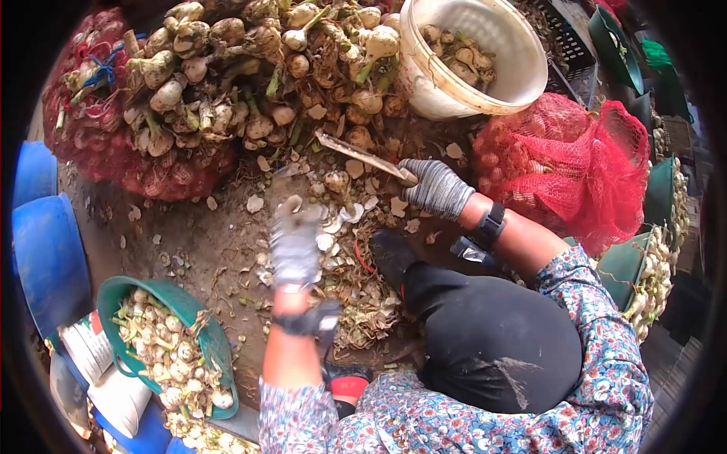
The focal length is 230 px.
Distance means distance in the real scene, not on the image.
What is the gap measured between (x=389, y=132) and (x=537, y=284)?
1.366 feet

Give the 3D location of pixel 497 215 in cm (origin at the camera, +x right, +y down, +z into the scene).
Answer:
(18.2, -2.2, 28.3)

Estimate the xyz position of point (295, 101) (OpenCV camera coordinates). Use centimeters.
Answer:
(-13.7, -25.5, 39.1)

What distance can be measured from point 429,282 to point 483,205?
15.0 cm

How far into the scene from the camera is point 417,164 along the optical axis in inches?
12.85

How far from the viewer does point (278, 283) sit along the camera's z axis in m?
0.300

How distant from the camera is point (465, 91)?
0.252 metres

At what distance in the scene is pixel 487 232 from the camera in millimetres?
293

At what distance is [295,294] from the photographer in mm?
300

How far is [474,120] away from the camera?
48.2cm

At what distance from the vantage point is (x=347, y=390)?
507 millimetres

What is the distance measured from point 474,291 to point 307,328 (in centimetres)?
22.4

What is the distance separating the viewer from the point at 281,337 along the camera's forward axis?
0.910 feet

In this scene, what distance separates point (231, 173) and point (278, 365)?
0.409 metres

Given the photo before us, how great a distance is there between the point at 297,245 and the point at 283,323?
0.356 feet

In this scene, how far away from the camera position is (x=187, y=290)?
1.675 feet

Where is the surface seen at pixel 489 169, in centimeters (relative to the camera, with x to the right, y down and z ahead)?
(22.4, -11.2, 36.5)

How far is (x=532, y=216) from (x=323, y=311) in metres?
0.426
